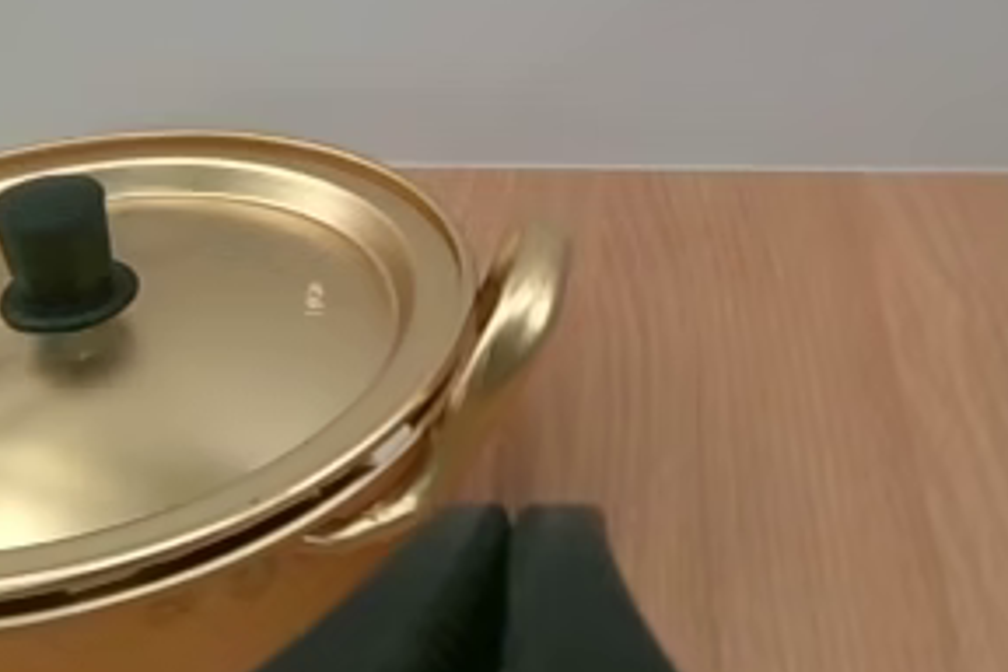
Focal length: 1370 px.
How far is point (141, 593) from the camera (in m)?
0.223
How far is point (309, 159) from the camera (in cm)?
34.0
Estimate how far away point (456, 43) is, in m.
0.480
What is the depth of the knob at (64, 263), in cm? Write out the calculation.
Actual span ≈ 3.2 cm
Endpoints: (52, 178), (74, 330)
Span in pixels = √((74 - 52)² + (330 - 178)²) = 154 px
Distance = focal length × actual span / span in pixels = 1370 × 3.2 / 154 = 28.5 cm
